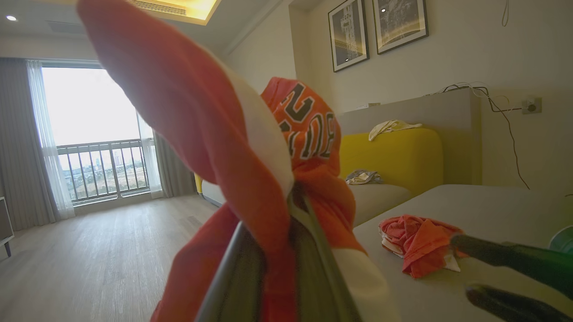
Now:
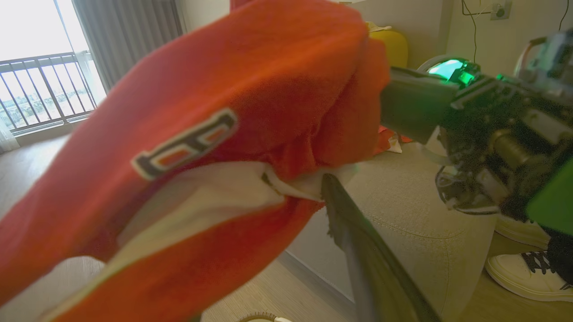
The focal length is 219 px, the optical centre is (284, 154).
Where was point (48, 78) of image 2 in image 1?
[115, 159]
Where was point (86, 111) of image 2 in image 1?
[139, 188]
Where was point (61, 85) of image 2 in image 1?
[124, 165]
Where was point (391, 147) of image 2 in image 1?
[444, 262]
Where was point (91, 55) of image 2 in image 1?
[154, 141]
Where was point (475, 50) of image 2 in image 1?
[513, 142]
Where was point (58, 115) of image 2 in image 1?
[115, 190]
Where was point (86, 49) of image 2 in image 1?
[150, 137]
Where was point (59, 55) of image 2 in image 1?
[128, 140]
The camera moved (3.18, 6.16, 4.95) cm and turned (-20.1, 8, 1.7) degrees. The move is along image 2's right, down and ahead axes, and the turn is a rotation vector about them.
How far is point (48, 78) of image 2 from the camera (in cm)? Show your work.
In image 1: (115, 159)
Lens distortion: too large to triangulate
Depth by eye: about 221.7 cm
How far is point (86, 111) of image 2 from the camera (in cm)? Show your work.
In image 1: (139, 188)
Lens distortion: too large to triangulate
Depth by eye: about 249.4 cm
